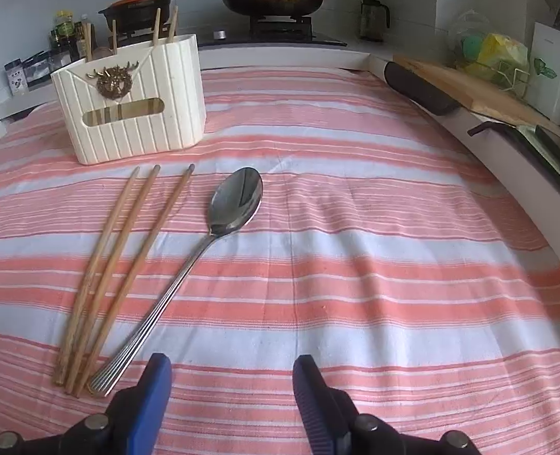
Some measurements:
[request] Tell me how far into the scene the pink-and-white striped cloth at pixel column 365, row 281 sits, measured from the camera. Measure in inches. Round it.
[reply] 8
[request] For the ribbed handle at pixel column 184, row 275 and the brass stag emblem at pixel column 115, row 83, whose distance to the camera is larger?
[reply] brass stag emblem
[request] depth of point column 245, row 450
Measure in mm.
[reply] 118
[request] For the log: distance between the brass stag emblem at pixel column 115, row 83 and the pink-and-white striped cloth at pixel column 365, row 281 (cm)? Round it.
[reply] 30
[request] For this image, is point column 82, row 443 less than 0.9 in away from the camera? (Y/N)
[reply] N
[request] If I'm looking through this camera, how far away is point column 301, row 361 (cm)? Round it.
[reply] 11
